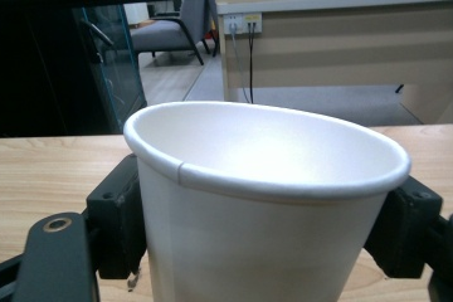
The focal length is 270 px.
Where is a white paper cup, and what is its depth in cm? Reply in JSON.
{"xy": [252, 212], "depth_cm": 5.1}
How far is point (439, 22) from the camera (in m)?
1.159
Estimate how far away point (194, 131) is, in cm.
9.7
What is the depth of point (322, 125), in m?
0.102
